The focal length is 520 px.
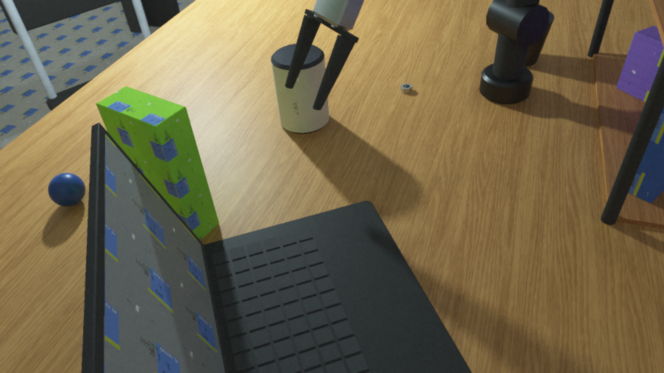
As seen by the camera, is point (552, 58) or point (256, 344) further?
point (552, 58)

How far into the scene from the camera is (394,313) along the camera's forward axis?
1.649 feet

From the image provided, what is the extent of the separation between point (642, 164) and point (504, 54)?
255mm

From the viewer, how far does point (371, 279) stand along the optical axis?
53.5 centimetres

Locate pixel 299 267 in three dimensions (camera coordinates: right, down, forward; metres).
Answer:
(-0.034, 0.086, 0.552)

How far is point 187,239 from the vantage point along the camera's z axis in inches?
21.27

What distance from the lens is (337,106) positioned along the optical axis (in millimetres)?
811

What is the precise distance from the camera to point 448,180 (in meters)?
0.662

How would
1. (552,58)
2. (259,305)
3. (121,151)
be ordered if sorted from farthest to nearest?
(552,58) → (259,305) → (121,151)

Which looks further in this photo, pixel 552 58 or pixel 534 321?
pixel 552 58

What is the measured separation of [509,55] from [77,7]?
148.9 centimetres

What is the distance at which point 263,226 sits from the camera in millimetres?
620

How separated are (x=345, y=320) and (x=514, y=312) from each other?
6.51 inches

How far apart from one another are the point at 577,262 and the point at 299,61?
390 millimetres

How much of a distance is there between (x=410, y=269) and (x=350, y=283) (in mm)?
65

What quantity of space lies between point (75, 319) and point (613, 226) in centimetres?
58.9

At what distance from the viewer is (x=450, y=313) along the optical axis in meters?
0.513

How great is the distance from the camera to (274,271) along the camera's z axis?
55.0 centimetres

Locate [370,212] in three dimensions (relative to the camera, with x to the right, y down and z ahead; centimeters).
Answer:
(4.5, 3.0, 61.1)

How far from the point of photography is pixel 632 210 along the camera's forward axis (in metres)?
0.594

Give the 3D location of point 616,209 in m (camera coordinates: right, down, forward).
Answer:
(0.313, 0.026, 0.572)

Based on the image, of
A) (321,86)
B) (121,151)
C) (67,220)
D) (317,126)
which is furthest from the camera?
(317,126)
